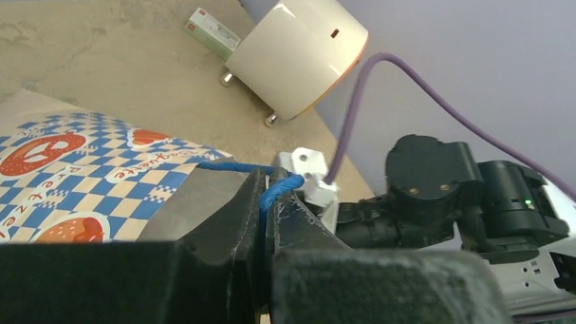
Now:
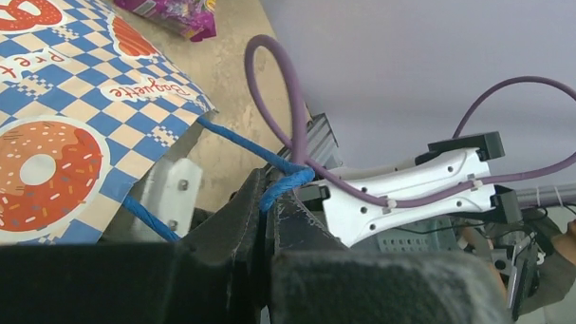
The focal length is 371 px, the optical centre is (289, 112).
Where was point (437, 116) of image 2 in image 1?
hidden
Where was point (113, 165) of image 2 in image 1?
moved
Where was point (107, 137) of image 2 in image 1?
moved
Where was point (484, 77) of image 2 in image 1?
[569, 150]
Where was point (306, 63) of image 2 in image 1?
[375, 163]
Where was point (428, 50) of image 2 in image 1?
[497, 133]
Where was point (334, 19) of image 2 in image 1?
[393, 118]
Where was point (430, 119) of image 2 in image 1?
hidden
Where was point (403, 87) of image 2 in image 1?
hidden
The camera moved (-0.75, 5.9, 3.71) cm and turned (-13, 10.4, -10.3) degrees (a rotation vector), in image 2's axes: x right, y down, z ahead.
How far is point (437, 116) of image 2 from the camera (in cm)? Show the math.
Same point in image 1: hidden, so can't triangulate
Estimated depth ≈ 83.2 cm
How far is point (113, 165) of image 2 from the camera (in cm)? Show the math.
Same point in image 1: it moved, so can't triangulate
Estimated depth ≈ 16.5 cm
